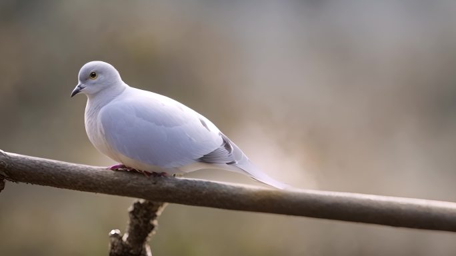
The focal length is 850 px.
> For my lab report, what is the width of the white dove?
9.2 cm
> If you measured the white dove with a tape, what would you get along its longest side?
27.0 cm
